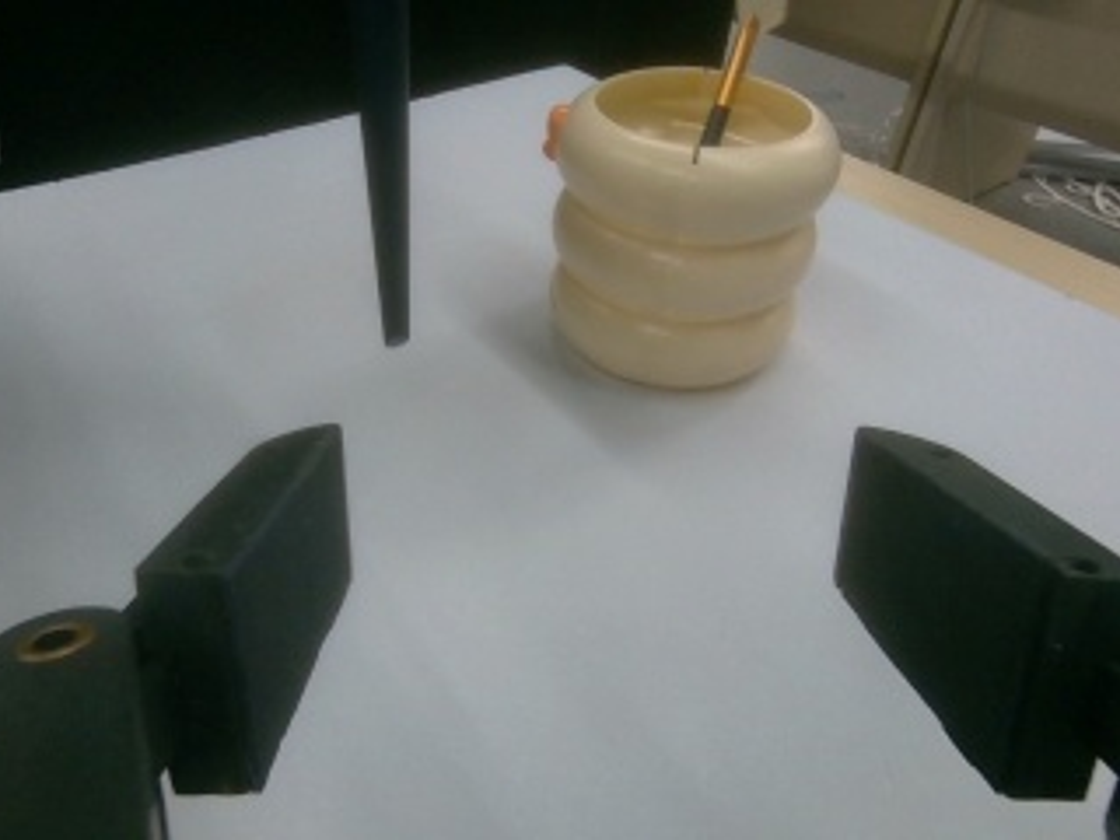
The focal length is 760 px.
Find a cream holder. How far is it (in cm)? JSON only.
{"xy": [687, 236], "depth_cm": 25.4}
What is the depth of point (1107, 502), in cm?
26.6
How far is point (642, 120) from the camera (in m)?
0.306
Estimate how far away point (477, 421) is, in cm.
29.1
